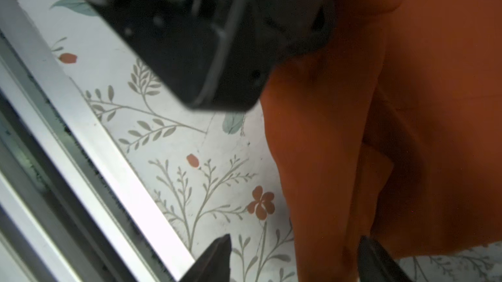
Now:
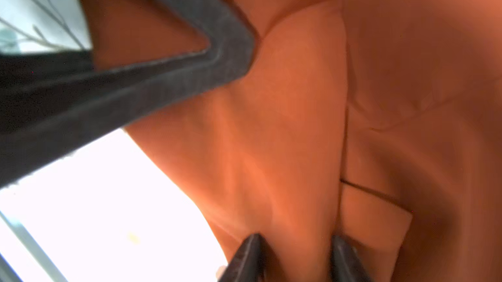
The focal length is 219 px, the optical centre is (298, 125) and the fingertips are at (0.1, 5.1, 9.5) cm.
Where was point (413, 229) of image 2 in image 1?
[394, 172]
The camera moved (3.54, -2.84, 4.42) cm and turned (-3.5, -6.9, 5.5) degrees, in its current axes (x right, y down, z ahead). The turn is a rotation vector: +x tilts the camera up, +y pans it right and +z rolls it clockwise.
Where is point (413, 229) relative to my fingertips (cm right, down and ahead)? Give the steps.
Same point in image 1: (394, 172)
Lens distortion: small
Without the rotation = (394, 172) rotated by (3.5, 6.9, -5.5) degrees = (430, 150)
Disparity in y = 150 - 229 = -79 px
Pixels from centre = 150 - 125 = 25 px
Depth = (focal length * move down - pixels from centre * move ahead) / disparity = (219 * (-2.84) - 25 * 4.42) / (-79) = (-621.96 - 110.5) / (-79) = -732.46 / (-79) = 9.3 cm
Right of the camera ~ 4.9 cm
Down from the camera ~ 4.1 cm
From the fingertips = (right, down, depth) - fingertips = (4.9, 4.1, 9.3) - (0.1, 5.1, 9.5) = (4.8, -1.0, -0.2) cm
Is that point where the fingertips would close? maybe
